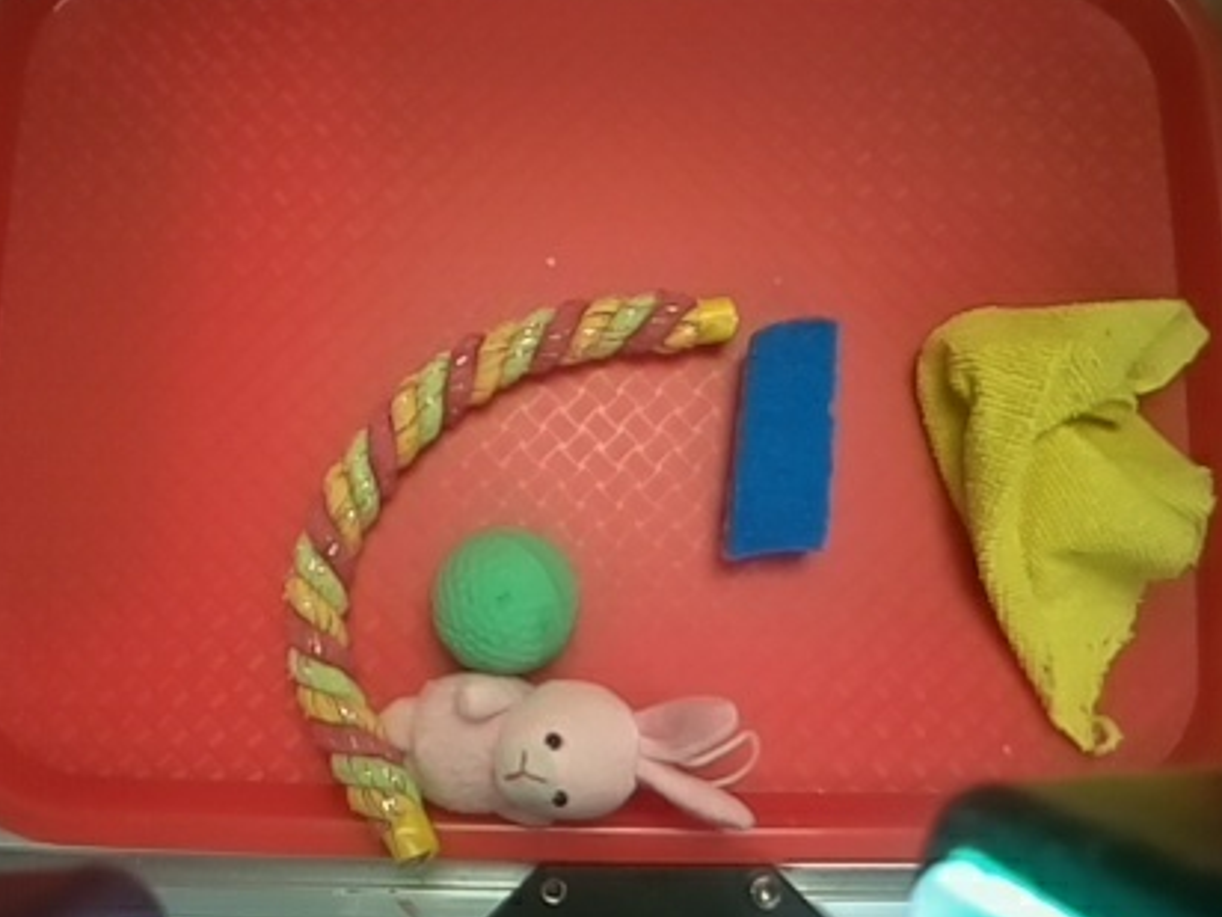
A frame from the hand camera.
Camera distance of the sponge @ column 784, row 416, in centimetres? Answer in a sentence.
The estimated depth of the sponge @ column 784, row 416 from the camera is 28.3 centimetres.
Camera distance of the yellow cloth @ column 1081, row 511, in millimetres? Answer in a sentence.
The yellow cloth @ column 1081, row 511 is at a depth of 280 millimetres.
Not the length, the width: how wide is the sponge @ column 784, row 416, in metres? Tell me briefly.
The sponge @ column 784, row 416 has a width of 0.028 metres.
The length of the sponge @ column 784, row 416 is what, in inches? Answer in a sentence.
A ruler laid along the sponge @ column 784, row 416 would read about 2.7 inches.
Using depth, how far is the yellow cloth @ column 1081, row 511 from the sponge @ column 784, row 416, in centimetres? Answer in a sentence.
The estimated distance from the sponge @ column 784, row 416 to the yellow cloth @ column 1081, row 511 is 9.1 centimetres.
